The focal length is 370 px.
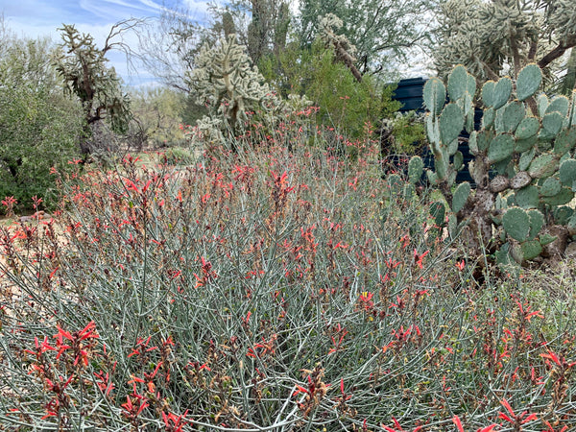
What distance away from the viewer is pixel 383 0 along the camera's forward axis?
1444 cm

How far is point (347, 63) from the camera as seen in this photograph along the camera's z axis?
10.7 metres

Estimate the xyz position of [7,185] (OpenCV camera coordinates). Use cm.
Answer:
(-552, -59, 729)

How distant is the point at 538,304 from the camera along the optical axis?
110 inches

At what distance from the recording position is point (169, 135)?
14.7m

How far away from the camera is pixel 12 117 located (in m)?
7.46

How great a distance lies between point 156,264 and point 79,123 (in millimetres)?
8022

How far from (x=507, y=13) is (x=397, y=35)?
9.34 m

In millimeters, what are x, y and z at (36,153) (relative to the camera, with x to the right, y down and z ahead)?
(-5100, -1273, 7508)

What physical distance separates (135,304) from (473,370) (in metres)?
1.71

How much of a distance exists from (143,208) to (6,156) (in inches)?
321

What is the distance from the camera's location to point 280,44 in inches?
551

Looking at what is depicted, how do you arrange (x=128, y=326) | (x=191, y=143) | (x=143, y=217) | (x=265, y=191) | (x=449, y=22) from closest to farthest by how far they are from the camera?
(x=143, y=217) → (x=128, y=326) → (x=265, y=191) → (x=191, y=143) → (x=449, y=22)

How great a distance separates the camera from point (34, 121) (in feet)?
25.3

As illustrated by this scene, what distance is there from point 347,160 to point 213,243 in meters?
3.39

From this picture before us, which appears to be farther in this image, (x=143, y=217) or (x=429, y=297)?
(x=429, y=297)

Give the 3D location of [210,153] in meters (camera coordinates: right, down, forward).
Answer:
(-1.21, -0.99, 5.82)

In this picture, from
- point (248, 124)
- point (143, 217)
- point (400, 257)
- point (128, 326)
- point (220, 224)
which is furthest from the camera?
point (248, 124)

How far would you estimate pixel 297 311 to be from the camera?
6.51 ft

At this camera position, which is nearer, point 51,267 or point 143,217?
point 143,217

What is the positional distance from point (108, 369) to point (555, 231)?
4154 mm

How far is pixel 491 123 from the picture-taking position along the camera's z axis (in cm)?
387
